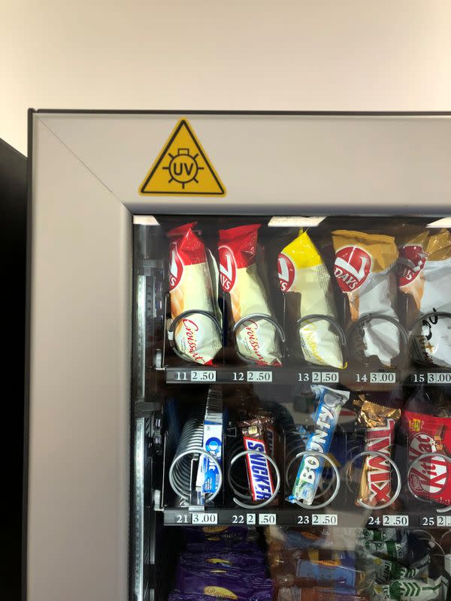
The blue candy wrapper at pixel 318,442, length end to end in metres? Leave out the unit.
0.145

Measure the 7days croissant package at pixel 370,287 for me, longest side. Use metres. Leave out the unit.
0.172

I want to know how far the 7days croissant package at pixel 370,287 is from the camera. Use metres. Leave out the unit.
0.831

